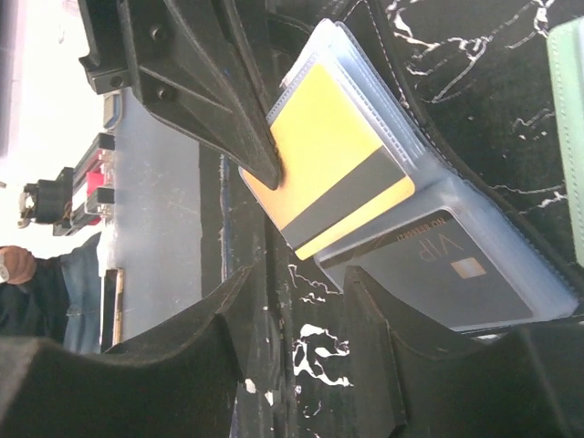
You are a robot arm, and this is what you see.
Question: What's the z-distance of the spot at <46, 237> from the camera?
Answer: The camera is 42.9 in from the spot at <46, 237>.

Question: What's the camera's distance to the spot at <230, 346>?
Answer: Estimated at 3.8 in.

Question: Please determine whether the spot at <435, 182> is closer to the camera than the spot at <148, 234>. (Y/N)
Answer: Y.

